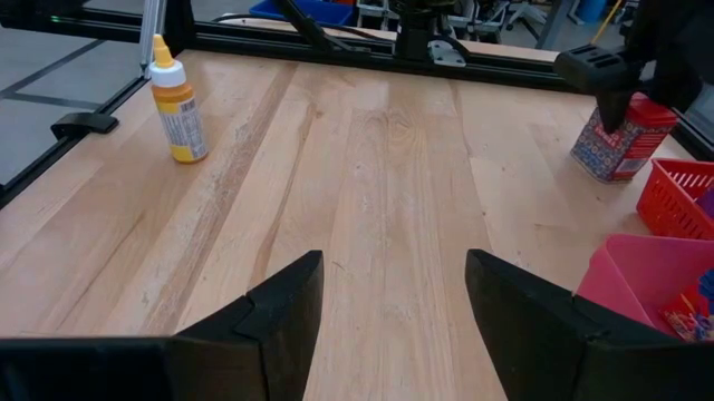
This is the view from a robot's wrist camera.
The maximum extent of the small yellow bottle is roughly 0.116 m.
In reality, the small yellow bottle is 0.034 m wide.
